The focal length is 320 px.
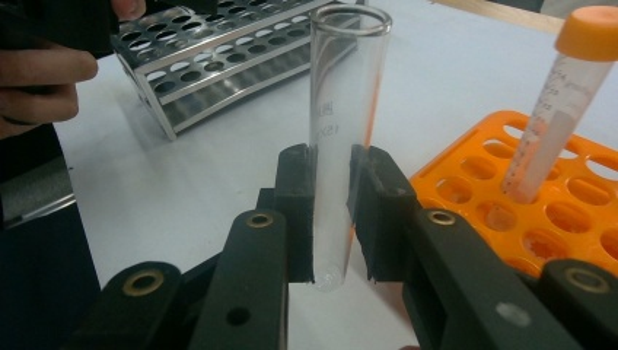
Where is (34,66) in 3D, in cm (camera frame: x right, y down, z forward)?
(-14.7, -5.8, 16.9)

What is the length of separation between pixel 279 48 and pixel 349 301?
0.770 feet

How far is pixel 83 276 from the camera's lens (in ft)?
0.722

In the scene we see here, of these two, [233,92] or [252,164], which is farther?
[233,92]

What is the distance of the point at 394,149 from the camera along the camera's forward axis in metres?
0.256

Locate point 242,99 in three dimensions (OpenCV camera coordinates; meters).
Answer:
(-0.067, -0.077, 0.325)

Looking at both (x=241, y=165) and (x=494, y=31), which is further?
(x=494, y=31)

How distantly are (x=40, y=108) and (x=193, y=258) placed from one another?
127 mm

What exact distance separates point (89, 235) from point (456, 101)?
1.054 feet

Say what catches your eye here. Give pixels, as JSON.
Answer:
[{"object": "uncapped clear glass tube", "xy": [340, 137]}]

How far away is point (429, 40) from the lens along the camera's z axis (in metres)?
0.377

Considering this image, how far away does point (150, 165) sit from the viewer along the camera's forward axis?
0.270 metres

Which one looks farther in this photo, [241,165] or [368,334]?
[241,165]

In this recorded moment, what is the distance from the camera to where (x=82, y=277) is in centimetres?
22.0

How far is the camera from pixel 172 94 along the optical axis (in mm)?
265

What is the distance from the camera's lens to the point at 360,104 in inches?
2.47

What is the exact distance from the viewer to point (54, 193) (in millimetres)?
1152

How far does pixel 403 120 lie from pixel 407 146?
3.5cm
